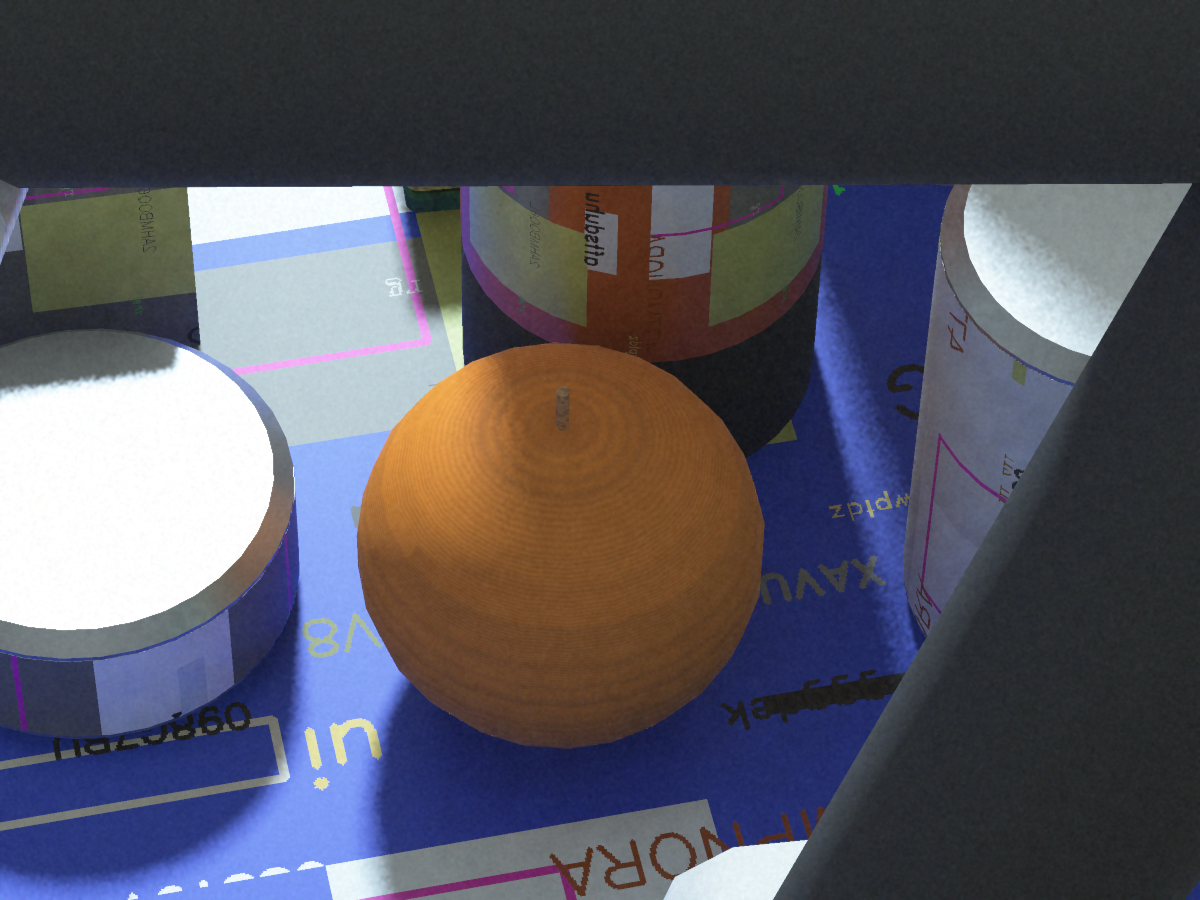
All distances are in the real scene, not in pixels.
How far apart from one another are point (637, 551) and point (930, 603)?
82mm

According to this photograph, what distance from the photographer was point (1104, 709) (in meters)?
0.529

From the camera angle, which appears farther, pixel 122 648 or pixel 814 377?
pixel 814 377

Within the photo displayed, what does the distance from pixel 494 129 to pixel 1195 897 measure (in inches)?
14.48

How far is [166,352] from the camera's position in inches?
35.06

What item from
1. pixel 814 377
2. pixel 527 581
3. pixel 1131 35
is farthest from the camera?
pixel 814 377

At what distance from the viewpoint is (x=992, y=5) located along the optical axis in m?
0.473

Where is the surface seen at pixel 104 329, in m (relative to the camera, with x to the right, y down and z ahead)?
(-0.102, -0.025, 0.898)

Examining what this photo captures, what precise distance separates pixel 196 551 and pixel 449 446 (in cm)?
6.1

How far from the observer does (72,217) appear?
2.948 ft

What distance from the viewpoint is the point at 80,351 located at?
0.890 metres

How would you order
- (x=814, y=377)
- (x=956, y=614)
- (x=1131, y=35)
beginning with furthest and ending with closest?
(x=814, y=377) → (x=956, y=614) → (x=1131, y=35)

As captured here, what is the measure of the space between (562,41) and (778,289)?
372 mm

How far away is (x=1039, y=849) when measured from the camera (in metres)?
0.554

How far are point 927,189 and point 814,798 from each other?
0.551ft

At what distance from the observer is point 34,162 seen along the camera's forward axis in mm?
595

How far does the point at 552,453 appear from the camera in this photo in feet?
2.707

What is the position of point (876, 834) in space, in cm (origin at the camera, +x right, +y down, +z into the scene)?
(3.7, 5.1, 57.8)

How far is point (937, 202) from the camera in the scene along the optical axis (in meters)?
0.968

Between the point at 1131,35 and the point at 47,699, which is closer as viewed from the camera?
the point at 1131,35

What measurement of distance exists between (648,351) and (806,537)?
57 mm

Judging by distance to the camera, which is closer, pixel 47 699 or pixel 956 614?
pixel 956 614

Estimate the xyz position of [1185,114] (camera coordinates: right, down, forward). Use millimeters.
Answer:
(63, -36, 465)
